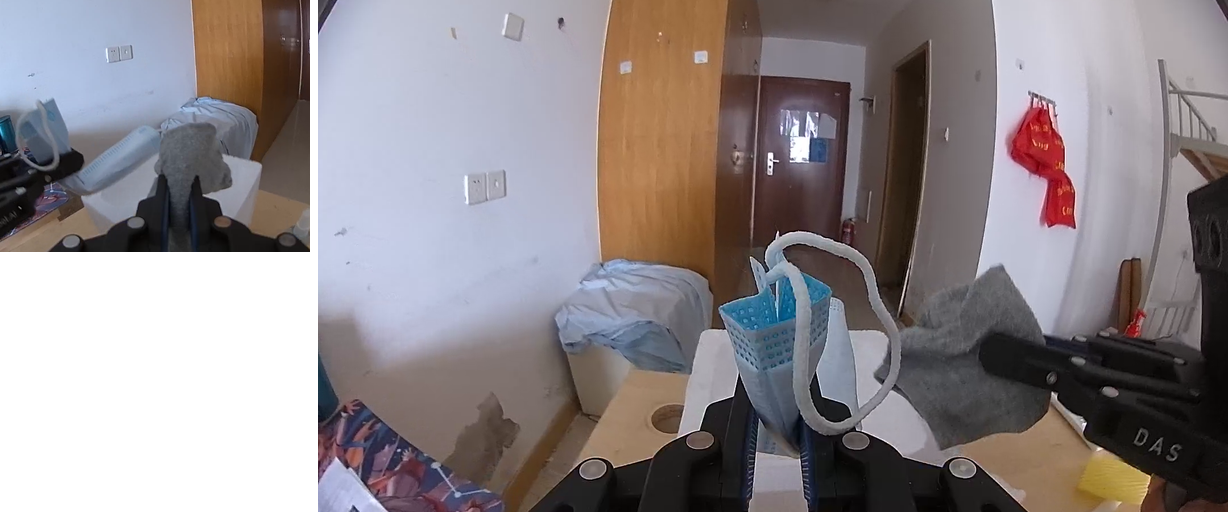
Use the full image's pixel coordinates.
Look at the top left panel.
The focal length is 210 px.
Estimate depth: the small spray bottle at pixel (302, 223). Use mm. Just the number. 202
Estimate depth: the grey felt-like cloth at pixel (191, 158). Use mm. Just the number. 108
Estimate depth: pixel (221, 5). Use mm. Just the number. 1348
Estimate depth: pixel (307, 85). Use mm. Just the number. 2995
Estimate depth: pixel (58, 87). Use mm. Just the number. 965
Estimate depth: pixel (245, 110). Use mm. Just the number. 1453
